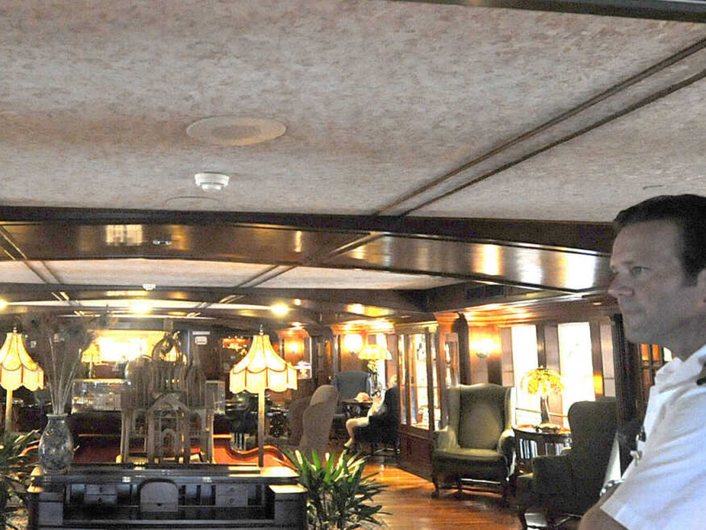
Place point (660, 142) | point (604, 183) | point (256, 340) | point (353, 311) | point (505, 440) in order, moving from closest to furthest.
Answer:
1. point (660, 142)
2. point (604, 183)
3. point (256, 340)
4. point (505, 440)
5. point (353, 311)

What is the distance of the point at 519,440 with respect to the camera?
7.87 metres

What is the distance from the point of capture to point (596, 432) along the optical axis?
6.66 metres

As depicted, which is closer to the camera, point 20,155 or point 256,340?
point 20,155

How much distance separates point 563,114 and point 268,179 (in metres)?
1.36

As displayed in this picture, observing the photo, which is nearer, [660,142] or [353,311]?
[660,142]

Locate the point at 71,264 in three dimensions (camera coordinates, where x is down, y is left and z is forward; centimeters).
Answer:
(-1, 272, 648)

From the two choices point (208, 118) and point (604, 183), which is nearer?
point (208, 118)

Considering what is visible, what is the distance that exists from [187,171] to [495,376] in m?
6.75

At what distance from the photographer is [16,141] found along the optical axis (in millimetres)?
2500

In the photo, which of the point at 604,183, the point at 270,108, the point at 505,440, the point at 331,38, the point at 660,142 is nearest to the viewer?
the point at 331,38

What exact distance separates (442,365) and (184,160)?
745cm

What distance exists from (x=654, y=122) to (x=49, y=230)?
10.6ft

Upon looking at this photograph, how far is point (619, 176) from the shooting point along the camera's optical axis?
3216 millimetres

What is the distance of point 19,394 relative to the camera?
1416cm

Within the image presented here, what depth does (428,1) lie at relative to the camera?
1.20m

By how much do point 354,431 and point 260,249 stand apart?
709cm

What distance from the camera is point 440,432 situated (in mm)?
8286

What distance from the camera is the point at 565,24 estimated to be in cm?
165

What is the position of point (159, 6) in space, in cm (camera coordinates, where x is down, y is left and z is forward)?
(-56, 42, 149)

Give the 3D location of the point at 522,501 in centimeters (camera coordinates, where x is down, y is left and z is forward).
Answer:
(219, -154, 668)

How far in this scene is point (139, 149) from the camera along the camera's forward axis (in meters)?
2.64

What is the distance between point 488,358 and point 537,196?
18.8 feet
